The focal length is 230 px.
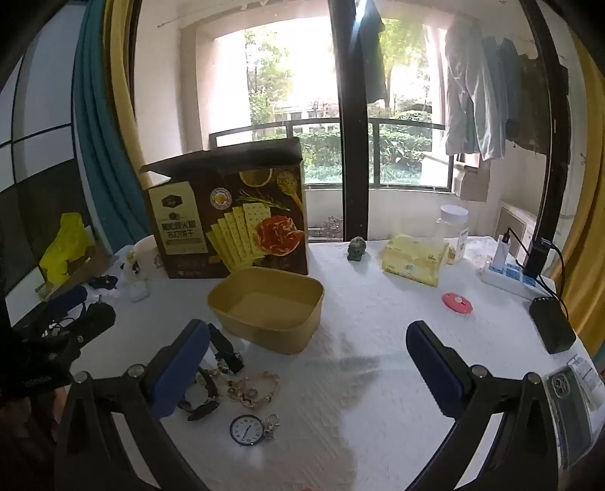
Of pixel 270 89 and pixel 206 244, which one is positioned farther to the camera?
pixel 270 89

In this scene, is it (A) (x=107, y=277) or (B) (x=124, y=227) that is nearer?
(A) (x=107, y=277)

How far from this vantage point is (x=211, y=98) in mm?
1695

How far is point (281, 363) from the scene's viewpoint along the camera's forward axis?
0.915ft

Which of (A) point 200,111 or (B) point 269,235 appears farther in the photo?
(A) point 200,111

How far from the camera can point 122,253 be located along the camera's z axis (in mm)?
598

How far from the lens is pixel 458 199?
1.77m

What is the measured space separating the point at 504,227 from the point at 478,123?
130.8 centimetres

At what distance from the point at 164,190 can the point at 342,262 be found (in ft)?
1.28

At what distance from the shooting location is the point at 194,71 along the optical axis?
4.670 ft

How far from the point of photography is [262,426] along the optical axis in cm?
19.6

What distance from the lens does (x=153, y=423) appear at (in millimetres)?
41

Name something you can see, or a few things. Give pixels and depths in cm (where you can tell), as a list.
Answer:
- small round pocket watch [247, 430]: 19.2 cm
- dark strap [200, 397]: 22.9 cm
- gold bead bracelet [261, 389]
- empty kraft paper tray [265, 336]: 27.8 cm
- tissue pack [412, 261]: 39.5 cm
- black-strap watch [227, 355]: 25.2 cm

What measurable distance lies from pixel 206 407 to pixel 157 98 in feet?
6.67

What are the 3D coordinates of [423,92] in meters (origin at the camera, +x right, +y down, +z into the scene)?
(1.077, -1.471, 1.544)

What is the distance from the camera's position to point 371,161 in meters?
1.93

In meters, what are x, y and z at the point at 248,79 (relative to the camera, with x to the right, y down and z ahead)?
(-0.520, -1.590, 1.638)

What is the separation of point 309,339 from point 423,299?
0.20 m
